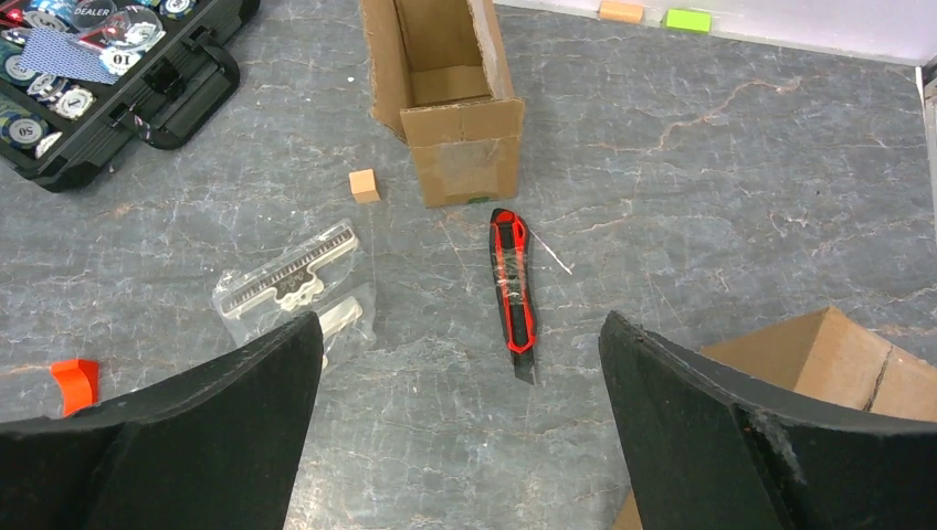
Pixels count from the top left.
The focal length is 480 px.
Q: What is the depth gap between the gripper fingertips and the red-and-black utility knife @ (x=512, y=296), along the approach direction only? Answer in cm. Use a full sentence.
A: Depth-wise, along the approach, the red-and-black utility knife @ (x=512, y=296) lies in front of the fingers by 17.8 cm.
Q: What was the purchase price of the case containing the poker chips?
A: The purchase price of the case cannot be determined from the photograph.
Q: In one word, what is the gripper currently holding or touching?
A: Nothing.
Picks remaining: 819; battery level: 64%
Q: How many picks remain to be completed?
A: There are 819 picks remaining.
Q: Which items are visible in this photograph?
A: The photograph shows a utility knife, two cardboard boxes, a black case of poker chips, a clear plastic packet, several small coloured blocks and two dark gripper fingers on a grey marbled surface.
